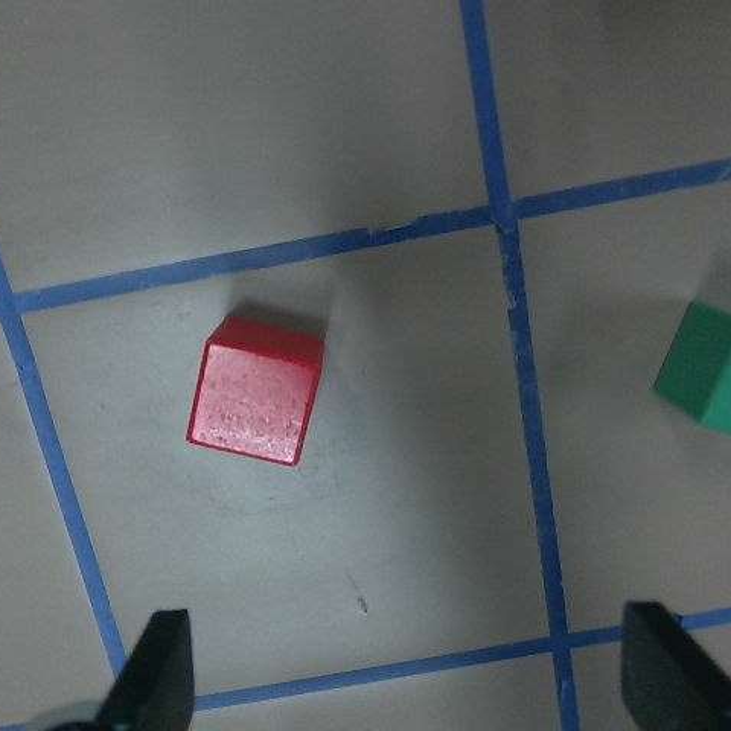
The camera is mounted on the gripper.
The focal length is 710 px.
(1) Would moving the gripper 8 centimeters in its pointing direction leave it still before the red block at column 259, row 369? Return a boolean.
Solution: True
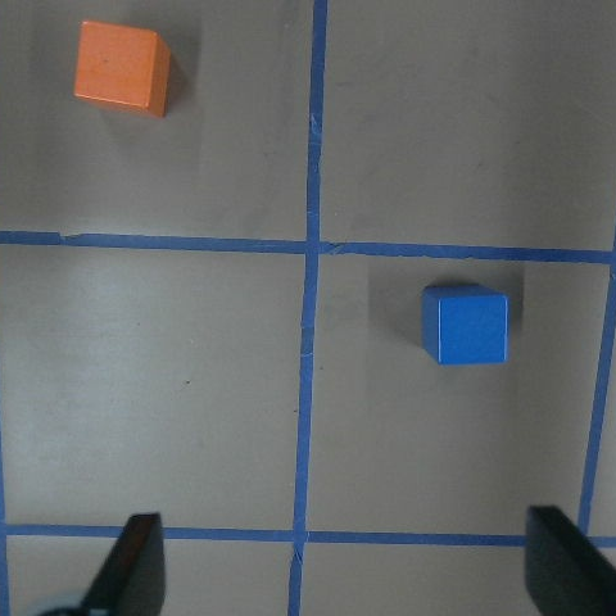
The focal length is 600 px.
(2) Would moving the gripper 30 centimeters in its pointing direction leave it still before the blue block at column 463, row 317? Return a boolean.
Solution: False
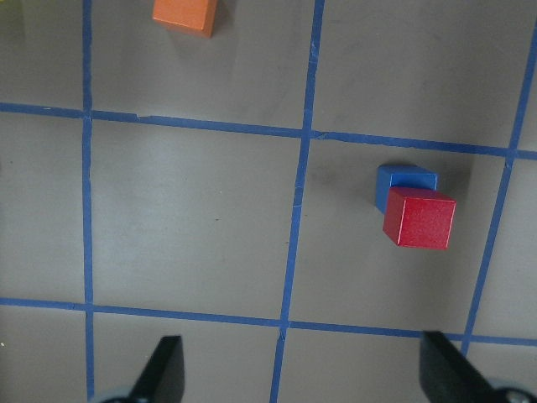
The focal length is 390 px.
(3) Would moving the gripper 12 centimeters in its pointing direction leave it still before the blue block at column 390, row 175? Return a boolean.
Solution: True
